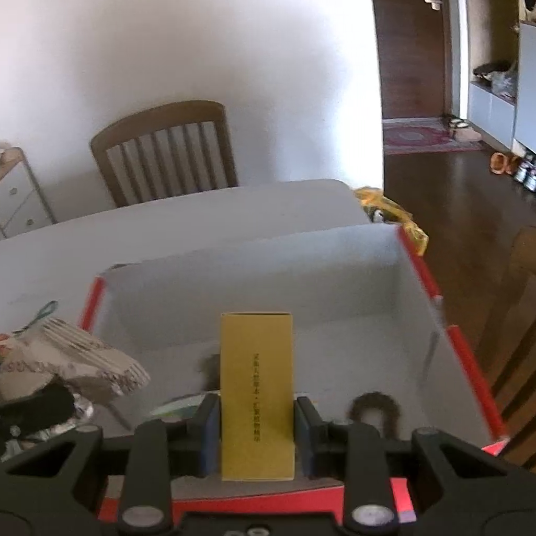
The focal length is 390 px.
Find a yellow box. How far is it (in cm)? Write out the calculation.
Pixel: (257, 342)
Opposite edges: (257, 313), (258, 480)
Size in pixels = √((258 - 257)² + (480 - 313)²) = 167 px
Real size ≈ 6.3 cm
Distance = focal length · real size / size in pixels = 390 · 6.3 / 167 = 14.7 cm
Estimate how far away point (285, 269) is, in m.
0.350
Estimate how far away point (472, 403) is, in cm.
20.5
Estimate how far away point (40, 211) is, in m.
1.287
